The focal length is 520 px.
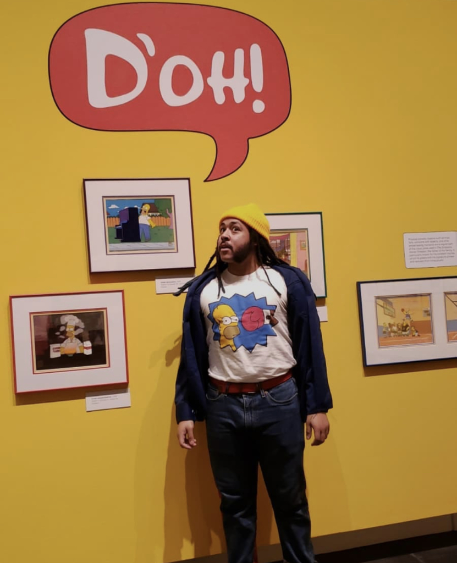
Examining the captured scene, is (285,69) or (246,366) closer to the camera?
(246,366)

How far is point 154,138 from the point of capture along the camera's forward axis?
2.21 metres

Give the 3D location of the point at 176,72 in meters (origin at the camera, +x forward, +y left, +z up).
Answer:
(2.23, 0.23, 0.90)

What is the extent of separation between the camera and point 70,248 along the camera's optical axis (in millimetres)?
2133

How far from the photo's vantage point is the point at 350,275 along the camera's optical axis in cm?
237

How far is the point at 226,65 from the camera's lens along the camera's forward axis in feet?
7.48

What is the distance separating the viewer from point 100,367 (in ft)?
6.97

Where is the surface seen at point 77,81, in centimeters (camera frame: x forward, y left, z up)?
(215, 63, 83)

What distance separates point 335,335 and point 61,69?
1.64 metres

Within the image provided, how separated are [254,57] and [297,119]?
0.33m

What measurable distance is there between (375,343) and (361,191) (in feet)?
2.31

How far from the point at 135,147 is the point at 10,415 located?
121 centimetres

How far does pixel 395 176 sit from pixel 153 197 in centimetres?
114

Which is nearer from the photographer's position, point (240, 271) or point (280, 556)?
point (240, 271)

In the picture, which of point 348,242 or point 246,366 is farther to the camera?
point 348,242

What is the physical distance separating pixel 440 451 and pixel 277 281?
48.7 inches

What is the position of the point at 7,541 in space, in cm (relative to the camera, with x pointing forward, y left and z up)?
(205, 88, -103)

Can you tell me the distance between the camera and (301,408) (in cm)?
194

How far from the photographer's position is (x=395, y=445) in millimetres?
2396

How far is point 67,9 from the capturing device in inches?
84.4

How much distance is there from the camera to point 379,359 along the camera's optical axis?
2.37 m
